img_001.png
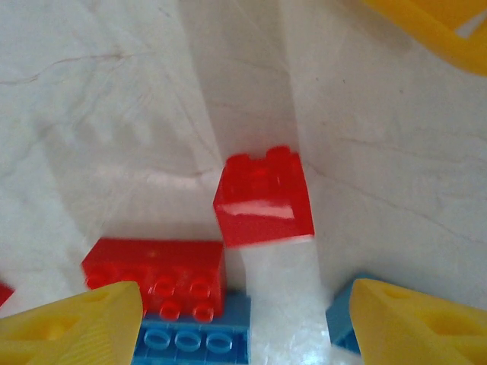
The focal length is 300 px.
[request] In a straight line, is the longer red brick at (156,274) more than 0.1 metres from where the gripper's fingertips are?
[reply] No.
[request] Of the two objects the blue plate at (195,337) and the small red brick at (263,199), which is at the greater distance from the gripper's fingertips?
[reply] The blue plate.
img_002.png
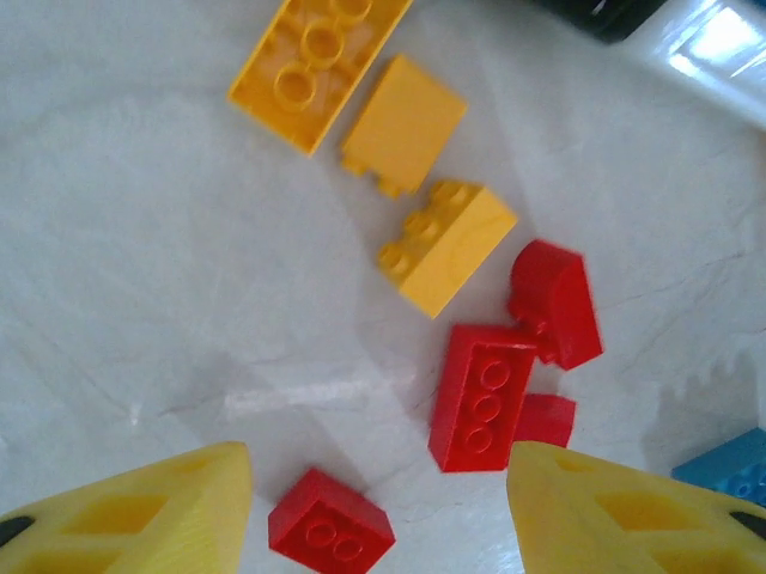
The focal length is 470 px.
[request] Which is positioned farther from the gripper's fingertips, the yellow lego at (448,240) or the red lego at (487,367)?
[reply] The red lego.
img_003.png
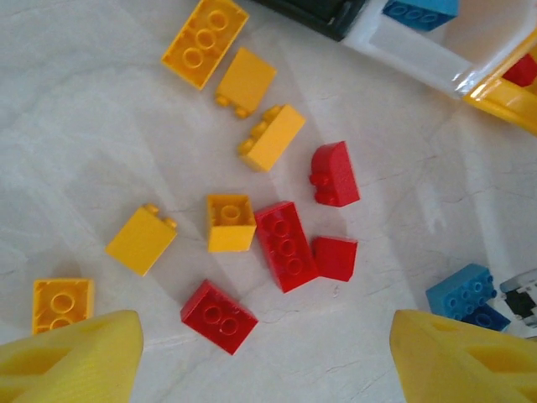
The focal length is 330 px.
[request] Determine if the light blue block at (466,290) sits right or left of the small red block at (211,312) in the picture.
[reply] Right.
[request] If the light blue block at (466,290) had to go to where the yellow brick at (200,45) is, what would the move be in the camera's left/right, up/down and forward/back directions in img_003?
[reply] 0.234 metres to the left, 0.188 metres up, 0.087 metres back.
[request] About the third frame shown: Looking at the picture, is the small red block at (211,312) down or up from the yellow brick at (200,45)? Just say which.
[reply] Down.
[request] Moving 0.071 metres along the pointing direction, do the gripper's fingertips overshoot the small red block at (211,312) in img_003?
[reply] No.
